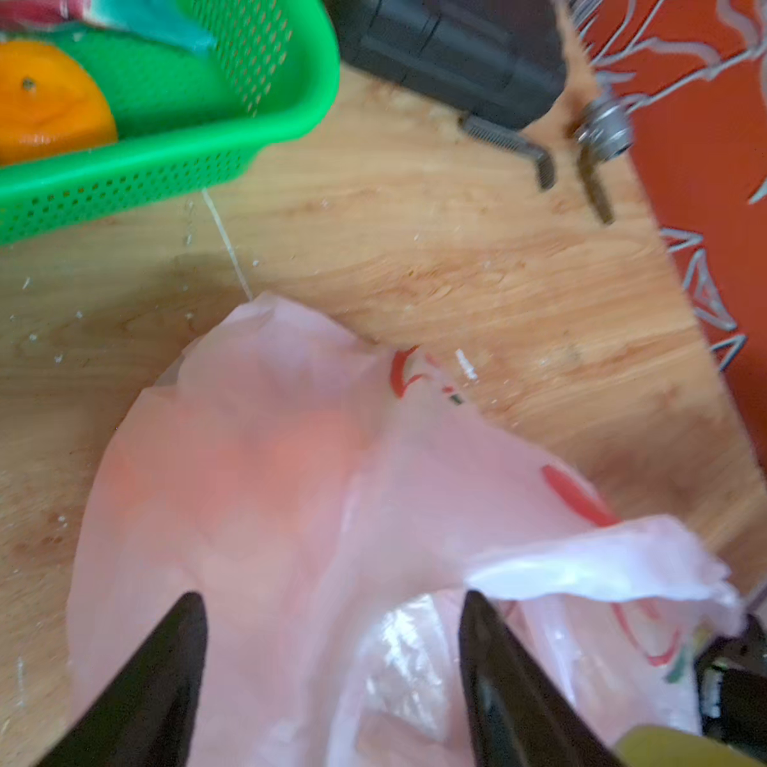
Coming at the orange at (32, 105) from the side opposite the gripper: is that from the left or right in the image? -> left
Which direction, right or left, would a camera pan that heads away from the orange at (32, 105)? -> right
